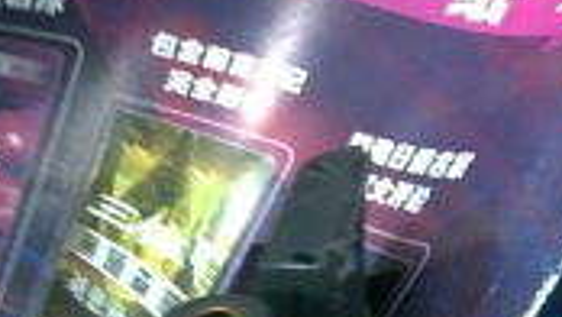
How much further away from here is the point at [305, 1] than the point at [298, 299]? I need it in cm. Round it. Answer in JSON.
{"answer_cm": 7}
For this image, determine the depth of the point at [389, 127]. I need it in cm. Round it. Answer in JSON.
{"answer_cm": 13}
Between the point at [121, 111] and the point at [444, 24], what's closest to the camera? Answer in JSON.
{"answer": "point at [444, 24]"}
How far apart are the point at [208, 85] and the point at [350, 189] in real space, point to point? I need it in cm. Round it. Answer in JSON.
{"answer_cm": 6}
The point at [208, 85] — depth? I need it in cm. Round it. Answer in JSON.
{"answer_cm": 14}
